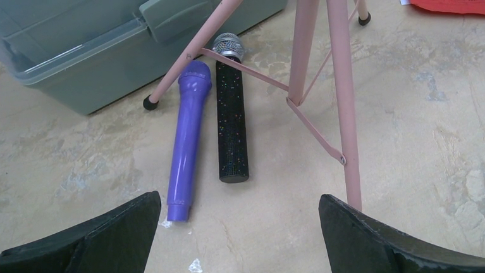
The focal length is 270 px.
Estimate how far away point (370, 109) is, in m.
0.405
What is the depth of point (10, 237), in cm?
36.4
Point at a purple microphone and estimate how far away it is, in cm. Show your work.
Location: (196, 78)
Endpoints: (182, 220), (197, 61)
Apparent span = sqrt((197 - 182)^2 + (220 - 61)^2) = 160 px
Physical span ≈ 22.7 cm
Depth = focal length * physical span / apparent span = 270 * 22.7 / 160 = 38.3 cm
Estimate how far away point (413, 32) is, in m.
0.454
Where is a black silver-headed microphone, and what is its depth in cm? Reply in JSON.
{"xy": [227, 44], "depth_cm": 40.6}
